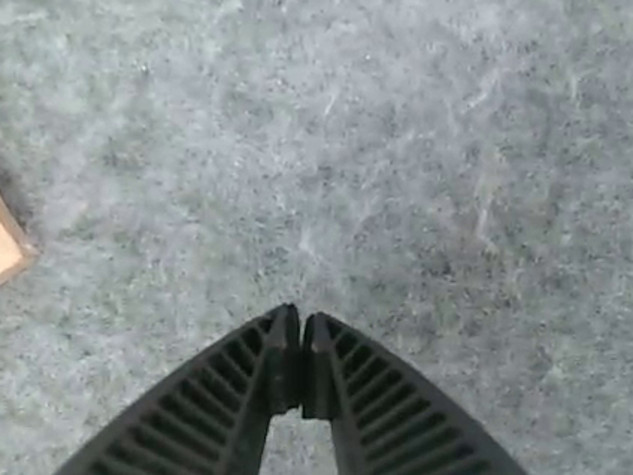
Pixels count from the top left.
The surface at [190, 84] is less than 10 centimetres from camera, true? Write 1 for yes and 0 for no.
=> 0
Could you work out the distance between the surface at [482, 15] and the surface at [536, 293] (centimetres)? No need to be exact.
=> 7 centimetres
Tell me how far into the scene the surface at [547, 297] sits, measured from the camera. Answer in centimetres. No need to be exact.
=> 17 centimetres
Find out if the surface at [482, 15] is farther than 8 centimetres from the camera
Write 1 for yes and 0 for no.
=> 1
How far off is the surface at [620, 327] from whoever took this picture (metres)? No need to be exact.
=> 0.17 metres
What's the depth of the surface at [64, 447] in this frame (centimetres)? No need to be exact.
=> 17 centimetres
